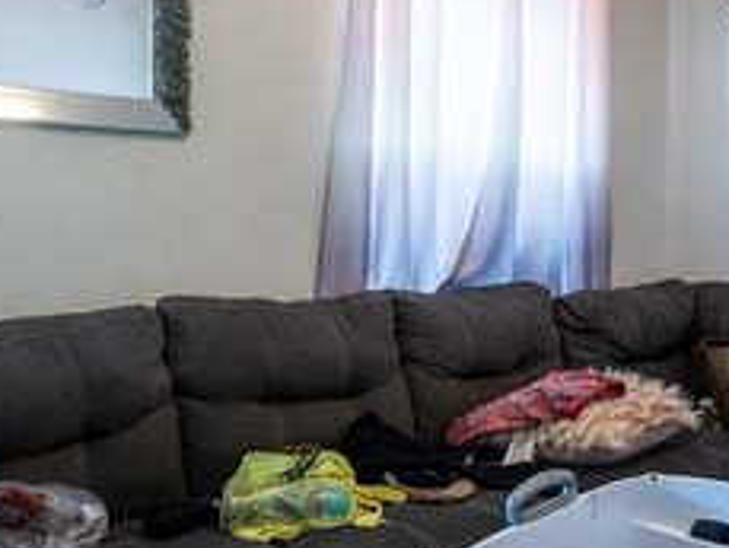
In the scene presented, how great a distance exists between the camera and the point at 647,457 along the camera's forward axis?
2.25 m

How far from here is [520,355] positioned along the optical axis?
104 inches

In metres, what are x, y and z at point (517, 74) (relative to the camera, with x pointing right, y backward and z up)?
(0.52, -2.97, 0.67)

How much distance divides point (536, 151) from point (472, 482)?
1.38 m

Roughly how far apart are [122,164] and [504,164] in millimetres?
1153

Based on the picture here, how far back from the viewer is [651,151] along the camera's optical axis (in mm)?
3597

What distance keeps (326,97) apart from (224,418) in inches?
39.7

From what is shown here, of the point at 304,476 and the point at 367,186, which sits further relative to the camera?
the point at 367,186

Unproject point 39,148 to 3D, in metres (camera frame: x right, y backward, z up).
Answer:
(-0.72, -2.35, 0.30)

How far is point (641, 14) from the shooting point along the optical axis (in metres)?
3.54

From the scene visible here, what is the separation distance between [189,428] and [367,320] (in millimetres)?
520

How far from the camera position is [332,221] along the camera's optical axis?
107 inches

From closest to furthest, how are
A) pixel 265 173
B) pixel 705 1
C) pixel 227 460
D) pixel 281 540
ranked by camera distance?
pixel 281 540, pixel 227 460, pixel 265 173, pixel 705 1

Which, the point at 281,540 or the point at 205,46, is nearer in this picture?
the point at 281,540

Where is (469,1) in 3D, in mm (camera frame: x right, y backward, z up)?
(352, -2917, 887)

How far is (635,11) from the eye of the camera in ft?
11.5

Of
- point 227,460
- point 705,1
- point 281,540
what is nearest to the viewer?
point 281,540

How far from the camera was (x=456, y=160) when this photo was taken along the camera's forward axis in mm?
2910

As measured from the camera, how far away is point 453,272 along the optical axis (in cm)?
290

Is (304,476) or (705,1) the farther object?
(705,1)

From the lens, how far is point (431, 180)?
112 inches

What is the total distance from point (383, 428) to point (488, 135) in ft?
3.63

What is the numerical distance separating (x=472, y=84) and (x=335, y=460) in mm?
1383
